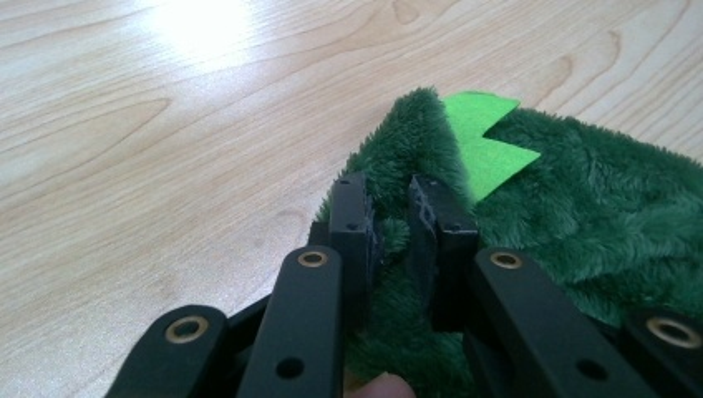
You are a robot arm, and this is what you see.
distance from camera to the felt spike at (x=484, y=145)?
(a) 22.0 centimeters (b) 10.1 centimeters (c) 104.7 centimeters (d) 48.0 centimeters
b
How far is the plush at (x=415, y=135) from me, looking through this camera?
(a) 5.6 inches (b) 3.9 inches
b
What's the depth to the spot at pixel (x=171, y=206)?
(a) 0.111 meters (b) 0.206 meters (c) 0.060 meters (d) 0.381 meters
a
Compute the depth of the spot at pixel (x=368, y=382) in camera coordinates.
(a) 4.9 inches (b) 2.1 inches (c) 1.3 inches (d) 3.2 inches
d
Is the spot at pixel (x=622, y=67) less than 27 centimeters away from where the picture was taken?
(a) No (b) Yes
b
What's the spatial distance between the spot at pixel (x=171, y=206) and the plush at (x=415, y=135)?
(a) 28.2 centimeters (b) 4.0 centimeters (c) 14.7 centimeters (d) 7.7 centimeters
d
